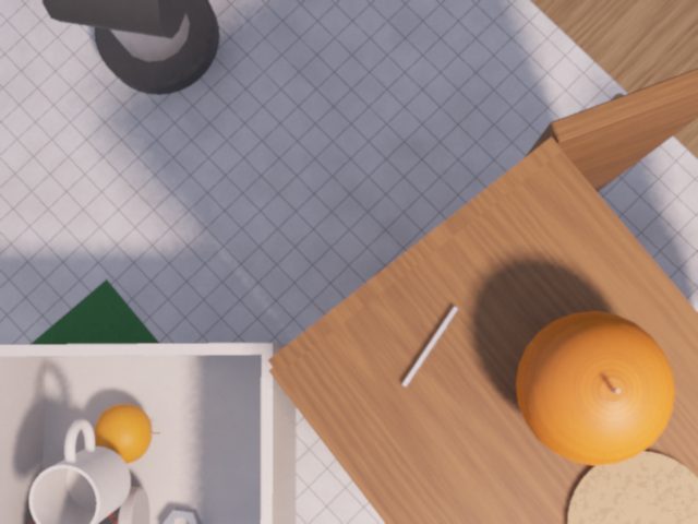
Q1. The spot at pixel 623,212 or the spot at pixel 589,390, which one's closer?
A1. the spot at pixel 589,390

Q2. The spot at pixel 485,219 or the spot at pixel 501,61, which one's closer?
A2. the spot at pixel 485,219

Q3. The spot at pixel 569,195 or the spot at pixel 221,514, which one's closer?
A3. the spot at pixel 569,195

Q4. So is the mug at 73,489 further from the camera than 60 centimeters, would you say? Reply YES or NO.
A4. YES

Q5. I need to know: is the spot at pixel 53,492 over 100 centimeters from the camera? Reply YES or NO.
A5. NO

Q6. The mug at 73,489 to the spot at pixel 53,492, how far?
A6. 3.1 centimeters

